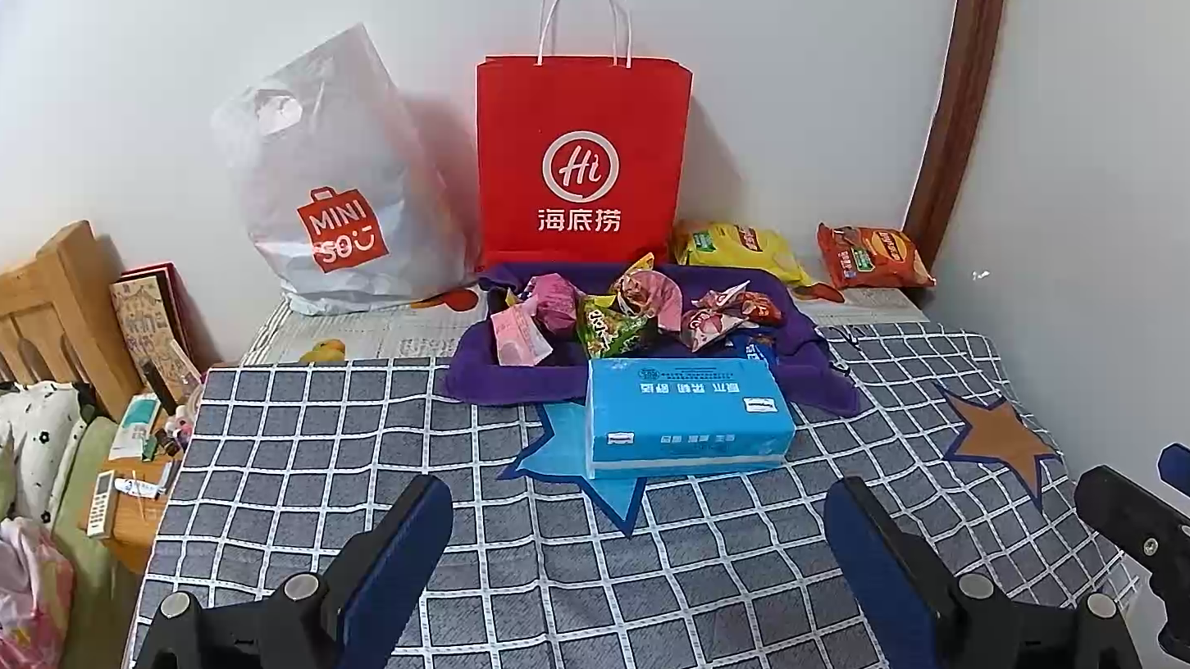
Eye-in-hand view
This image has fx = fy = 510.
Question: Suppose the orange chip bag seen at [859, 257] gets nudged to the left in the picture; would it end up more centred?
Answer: yes

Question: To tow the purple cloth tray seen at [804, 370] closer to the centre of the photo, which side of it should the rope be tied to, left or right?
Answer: left

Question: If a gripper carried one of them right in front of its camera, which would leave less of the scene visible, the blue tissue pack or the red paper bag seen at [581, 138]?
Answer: the red paper bag

